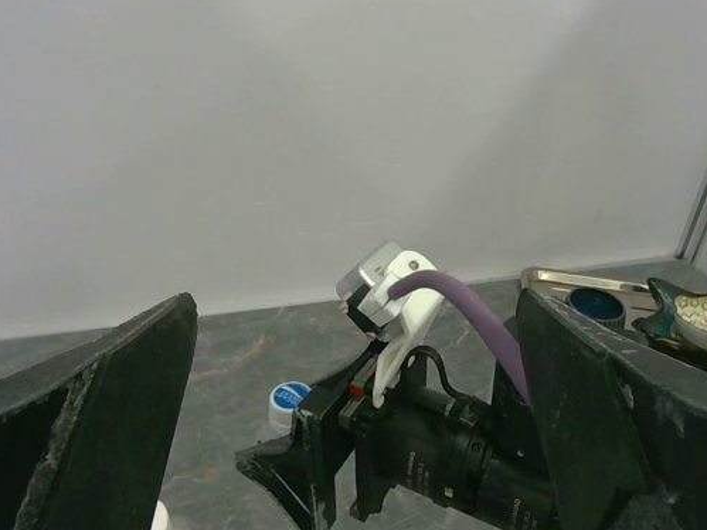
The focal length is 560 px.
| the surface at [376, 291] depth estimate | 11 inches |
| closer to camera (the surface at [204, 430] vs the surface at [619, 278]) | the surface at [204, 430] |
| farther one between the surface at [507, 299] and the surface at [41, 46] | the surface at [507, 299] |
